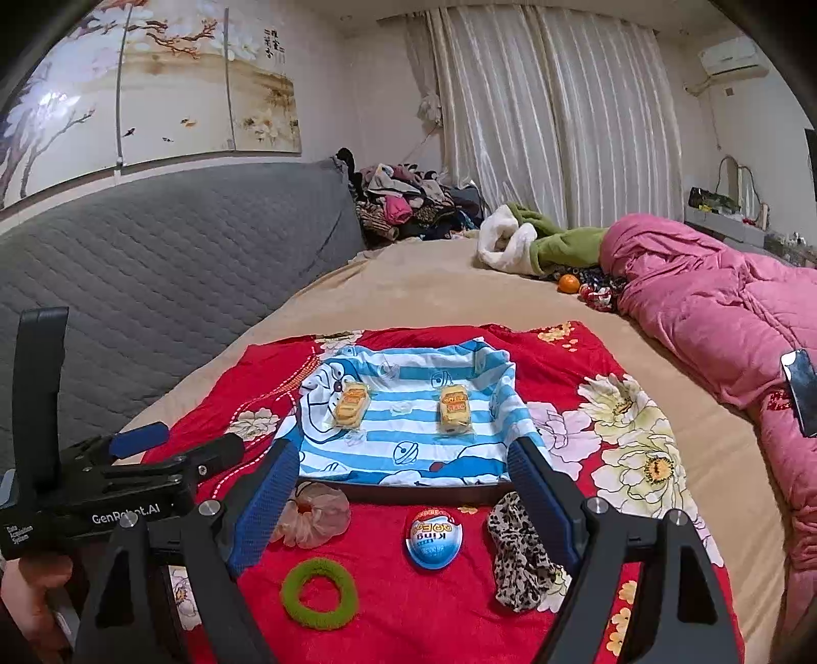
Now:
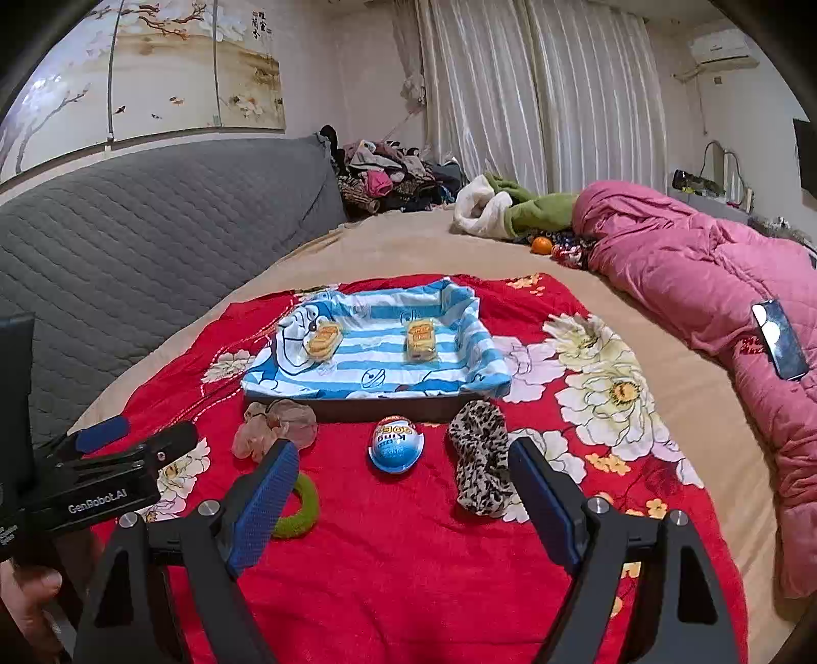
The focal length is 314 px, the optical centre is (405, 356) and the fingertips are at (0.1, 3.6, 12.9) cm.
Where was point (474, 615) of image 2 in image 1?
out of view
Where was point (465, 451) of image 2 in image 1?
[505, 548]
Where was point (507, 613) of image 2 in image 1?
out of view
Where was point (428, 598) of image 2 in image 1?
out of view
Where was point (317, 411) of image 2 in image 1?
[350, 496]
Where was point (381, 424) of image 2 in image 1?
[419, 518]
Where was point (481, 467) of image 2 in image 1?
[521, 568]
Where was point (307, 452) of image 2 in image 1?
[340, 538]
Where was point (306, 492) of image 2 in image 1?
[344, 584]
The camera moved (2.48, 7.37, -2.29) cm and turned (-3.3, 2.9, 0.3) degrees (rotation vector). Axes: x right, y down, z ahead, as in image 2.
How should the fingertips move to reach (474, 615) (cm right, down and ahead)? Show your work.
Same point in image 1: out of view, so can't triangulate
Depth ≈ 16.2 cm
Right of the camera ≈ 4.9 cm
Down from the camera ≈ 18.3 cm
From the fingertips = (right, down, depth) - fingertips = (4.9, 18.3, 16.2) - (0.1, 3.6, 12.9) = (4.8, 14.7, 3.3) cm
Between the fingers? no
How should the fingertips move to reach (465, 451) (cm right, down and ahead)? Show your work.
Same point in image 1: (505, 548)
Lens distortion: too large to triangulate
Depth ≈ 27.5 cm
Right of the camera ≈ 5.4 cm
Down from the camera ≈ 8.7 cm
From the fingertips = (right, down, depth) - fingertips = (5.4, 8.7, 27.5) - (0.1, 3.6, 12.9) = (5.3, 5.1, 14.6) cm
Between the fingers? no
